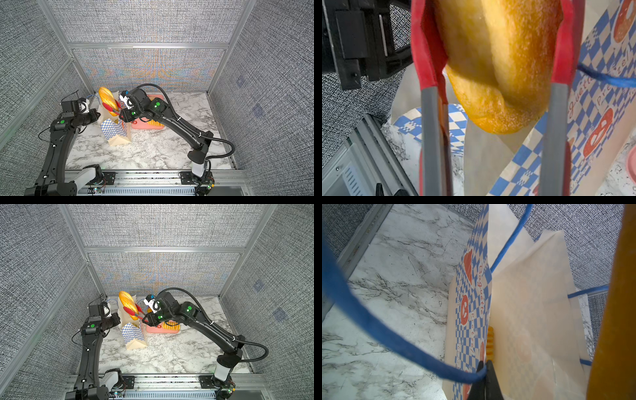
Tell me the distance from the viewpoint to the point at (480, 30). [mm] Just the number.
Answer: 106
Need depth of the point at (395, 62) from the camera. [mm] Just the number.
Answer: 209
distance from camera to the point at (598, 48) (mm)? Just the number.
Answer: 178
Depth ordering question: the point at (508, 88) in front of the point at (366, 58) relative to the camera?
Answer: Yes
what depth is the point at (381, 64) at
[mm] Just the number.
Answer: 199
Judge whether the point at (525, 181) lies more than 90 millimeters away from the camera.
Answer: Yes
